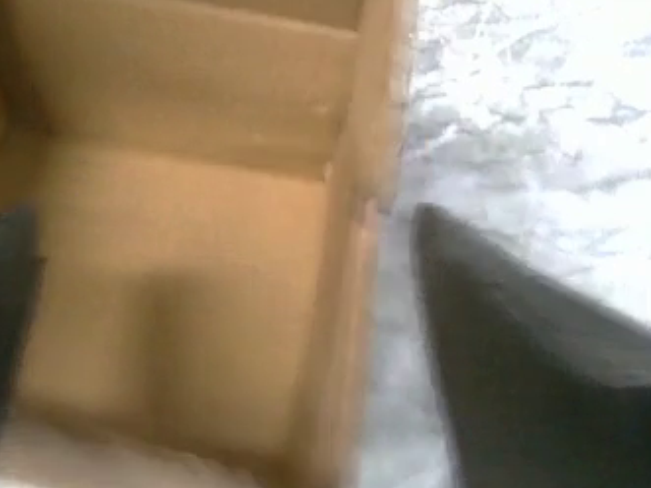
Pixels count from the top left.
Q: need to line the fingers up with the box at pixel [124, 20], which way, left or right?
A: left
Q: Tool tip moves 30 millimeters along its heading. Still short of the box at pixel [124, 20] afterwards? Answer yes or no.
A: yes
